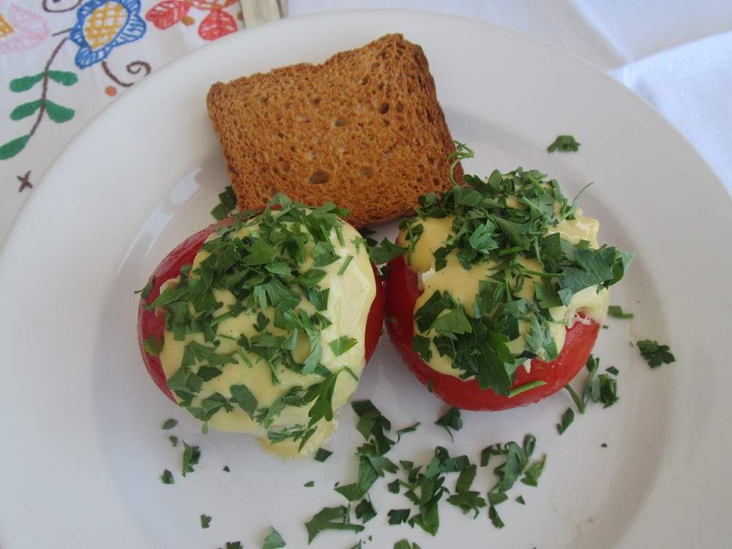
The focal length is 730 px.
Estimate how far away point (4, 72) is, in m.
0.284
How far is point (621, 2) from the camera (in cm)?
31.4
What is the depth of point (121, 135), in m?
0.246
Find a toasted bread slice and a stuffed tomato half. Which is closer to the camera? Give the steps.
Toasted bread slice: pixel (338, 132), depth ≈ 24.6 cm
Stuffed tomato half: pixel (265, 323), depth ≈ 19.0 cm
Depths: 19.0 < 24.6
Answer: stuffed tomato half
